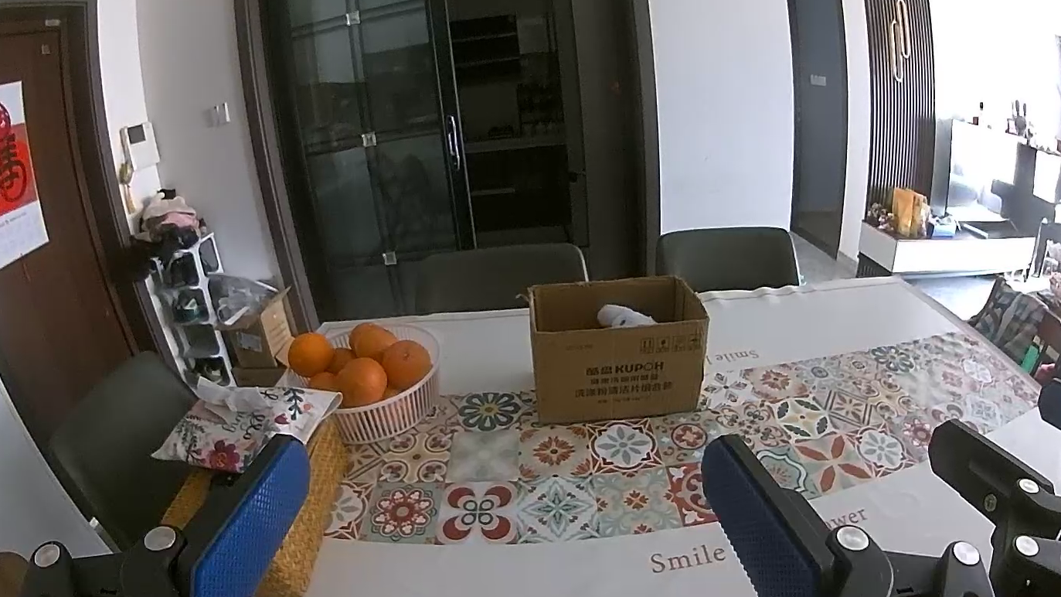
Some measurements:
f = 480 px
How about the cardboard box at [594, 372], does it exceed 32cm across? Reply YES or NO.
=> NO
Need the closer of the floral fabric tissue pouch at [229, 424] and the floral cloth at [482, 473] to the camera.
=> the floral fabric tissue pouch
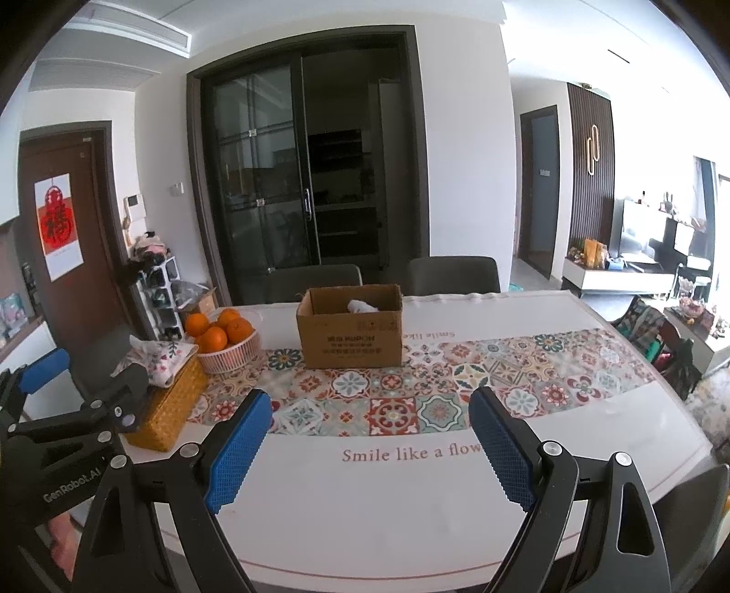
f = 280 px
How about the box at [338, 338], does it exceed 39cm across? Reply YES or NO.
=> NO
